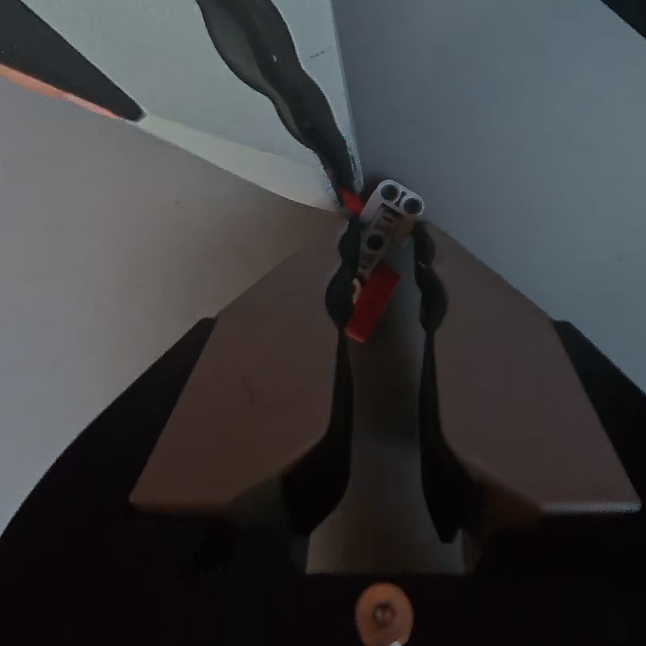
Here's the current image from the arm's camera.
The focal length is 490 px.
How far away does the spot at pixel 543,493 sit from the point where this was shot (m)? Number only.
0.064

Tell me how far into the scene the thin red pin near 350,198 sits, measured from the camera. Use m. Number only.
0.148

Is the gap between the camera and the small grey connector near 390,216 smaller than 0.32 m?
Yep

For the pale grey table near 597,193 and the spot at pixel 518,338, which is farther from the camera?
pale grey table near 597,193

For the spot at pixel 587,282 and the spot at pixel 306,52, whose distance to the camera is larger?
spot at pixel 587,282

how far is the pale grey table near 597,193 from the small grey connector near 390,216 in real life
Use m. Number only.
0.068

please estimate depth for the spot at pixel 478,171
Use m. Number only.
0.149

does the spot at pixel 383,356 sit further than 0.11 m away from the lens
Yep

